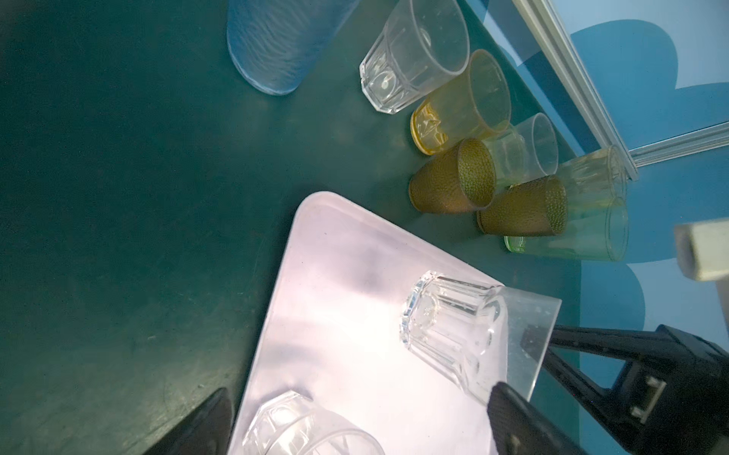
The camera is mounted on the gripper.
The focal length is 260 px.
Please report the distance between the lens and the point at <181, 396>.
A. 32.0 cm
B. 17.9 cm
B. 17.9 cm
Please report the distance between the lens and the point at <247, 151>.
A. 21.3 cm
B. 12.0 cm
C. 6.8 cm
A. 21.3 cm
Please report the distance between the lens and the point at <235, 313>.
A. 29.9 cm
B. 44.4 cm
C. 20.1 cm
C. 20.1 cm
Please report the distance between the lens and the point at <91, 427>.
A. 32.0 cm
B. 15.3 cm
B. 15.3 cm
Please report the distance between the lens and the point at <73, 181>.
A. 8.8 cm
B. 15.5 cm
B. 15.5 cm
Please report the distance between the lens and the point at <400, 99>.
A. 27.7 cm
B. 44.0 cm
A. 27.7 cm
